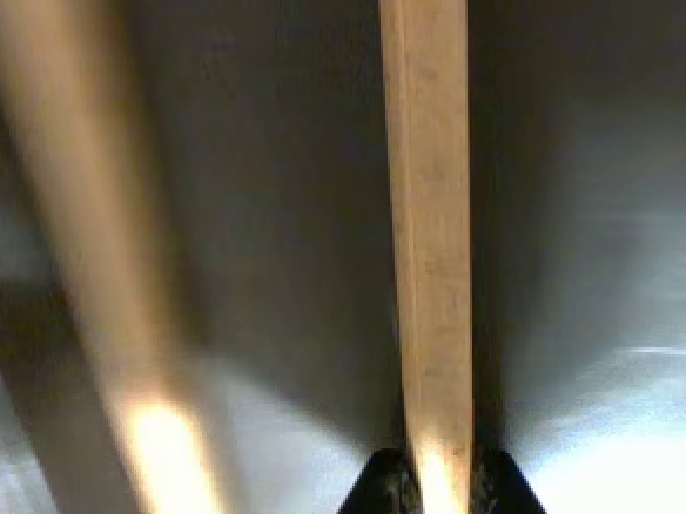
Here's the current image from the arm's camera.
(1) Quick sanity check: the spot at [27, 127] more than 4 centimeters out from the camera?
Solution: Yes
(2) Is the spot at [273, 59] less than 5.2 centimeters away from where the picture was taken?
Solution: No
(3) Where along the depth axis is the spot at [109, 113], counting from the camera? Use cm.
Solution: 8.1 centimeters
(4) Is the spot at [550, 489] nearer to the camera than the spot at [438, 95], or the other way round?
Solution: The spot at [438, 95]
